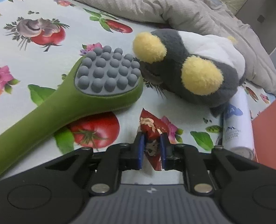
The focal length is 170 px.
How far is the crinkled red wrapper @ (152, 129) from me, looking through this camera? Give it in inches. The crinkled red wrapper @ (152, 129) sits about 5.9 in away.
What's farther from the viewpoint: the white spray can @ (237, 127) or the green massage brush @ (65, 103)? The white spray can, I'd say.
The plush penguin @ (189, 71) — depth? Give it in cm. Close to 21.2 cm.
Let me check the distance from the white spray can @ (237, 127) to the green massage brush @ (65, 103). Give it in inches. They're about 10.7 in apart.
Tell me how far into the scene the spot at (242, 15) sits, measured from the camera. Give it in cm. Looks like 152.2 cm.
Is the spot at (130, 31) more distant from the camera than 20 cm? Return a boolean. True
